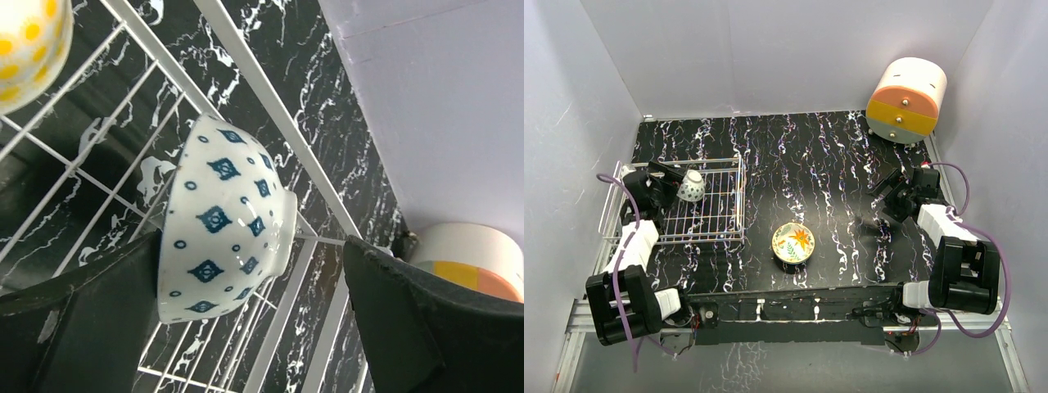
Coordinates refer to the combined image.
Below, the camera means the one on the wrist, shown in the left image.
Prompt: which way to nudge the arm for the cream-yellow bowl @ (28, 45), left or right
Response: left

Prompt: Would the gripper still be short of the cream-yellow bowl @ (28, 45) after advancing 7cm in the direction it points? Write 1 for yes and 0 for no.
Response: 0

